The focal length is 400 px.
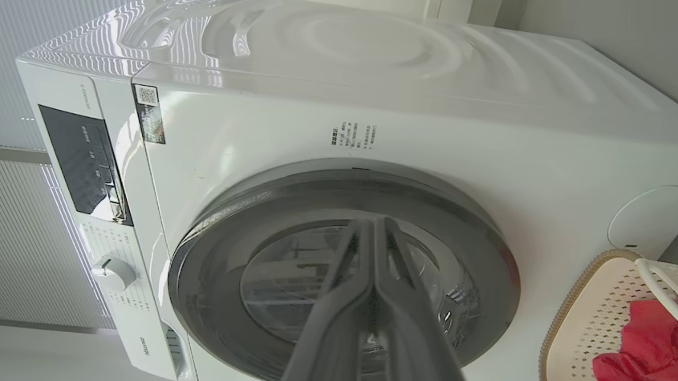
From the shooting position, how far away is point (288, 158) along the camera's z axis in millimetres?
443

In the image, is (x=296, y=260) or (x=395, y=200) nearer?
(x=395, y=200)

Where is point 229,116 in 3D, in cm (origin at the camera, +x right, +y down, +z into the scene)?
(-11.5, -7.8, 41.6)

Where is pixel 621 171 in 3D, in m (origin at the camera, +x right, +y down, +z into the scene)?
(0.318, -0.021, 0.426)

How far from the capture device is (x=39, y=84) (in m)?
0.417

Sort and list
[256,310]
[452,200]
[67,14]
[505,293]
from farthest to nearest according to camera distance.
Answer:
[67,14], [256,310], [505,293], [452,200]

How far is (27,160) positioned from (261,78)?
1.465 metres

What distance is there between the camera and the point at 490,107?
1.389ft

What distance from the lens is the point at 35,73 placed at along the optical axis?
0.412m

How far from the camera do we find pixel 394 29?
0.634 meters

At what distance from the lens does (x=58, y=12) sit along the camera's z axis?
3.863 ft

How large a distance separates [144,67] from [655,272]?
58.4 cm

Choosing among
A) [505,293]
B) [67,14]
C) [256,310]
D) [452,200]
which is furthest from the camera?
[67,14]

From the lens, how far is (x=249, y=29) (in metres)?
0.558

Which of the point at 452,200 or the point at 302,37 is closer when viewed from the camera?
the point at 452,200

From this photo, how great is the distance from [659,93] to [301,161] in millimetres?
507

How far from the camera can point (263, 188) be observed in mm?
425

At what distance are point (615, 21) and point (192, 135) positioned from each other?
2.455 ft

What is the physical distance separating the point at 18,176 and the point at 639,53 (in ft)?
6.298

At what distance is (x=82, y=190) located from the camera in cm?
49.7

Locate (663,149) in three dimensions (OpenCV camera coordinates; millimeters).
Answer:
(353, -44, 404)

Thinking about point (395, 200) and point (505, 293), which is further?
point (505, 293)

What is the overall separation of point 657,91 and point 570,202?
243 mm
